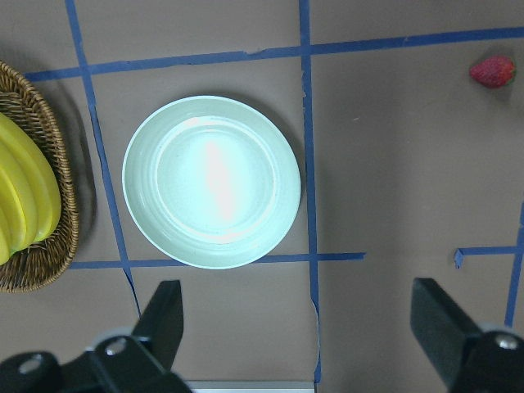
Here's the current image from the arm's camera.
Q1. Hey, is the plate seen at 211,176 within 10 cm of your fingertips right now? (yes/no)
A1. no

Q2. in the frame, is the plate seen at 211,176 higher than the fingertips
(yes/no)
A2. yes

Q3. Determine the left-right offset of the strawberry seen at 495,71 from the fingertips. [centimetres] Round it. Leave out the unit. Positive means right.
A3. 20

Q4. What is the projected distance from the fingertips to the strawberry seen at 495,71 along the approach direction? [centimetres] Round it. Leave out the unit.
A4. 23

